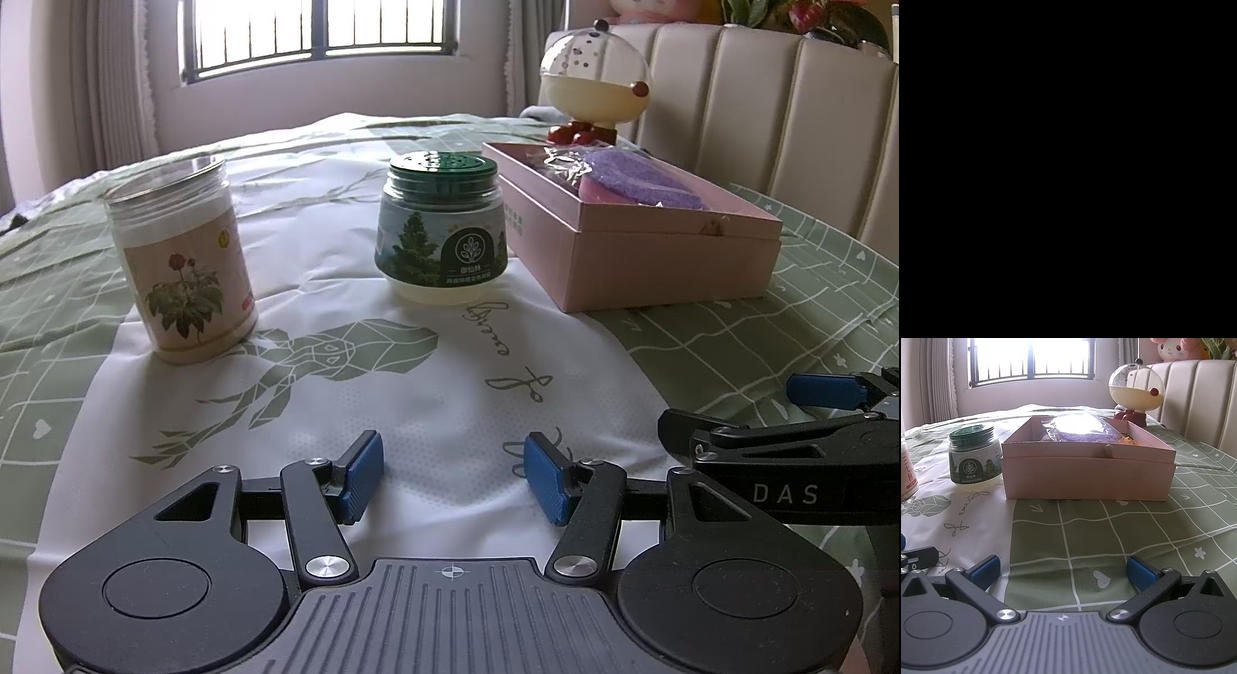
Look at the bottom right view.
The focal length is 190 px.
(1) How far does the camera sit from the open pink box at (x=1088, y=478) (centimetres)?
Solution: The distance from the camera to the open pink box at (x=1088, y=478) is 20.6 centimetres.
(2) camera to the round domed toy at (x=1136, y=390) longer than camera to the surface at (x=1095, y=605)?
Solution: Yes.
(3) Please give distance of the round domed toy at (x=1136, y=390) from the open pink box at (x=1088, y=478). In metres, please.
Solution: In the real scene, the round domed toy at (x=1136, y=390) and the open pink box at (x=1088, y=478) are separated by 0.567 metres, point to point.
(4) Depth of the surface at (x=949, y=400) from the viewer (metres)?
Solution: The camera sees the surface at (x=949, y=400) at a depth of 1.575 metres.
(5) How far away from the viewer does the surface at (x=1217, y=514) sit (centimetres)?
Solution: Measured from the camera, the surface at (x=1217, y=514) is 19.8 centimetres away.
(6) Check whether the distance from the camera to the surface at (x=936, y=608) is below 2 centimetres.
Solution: No.
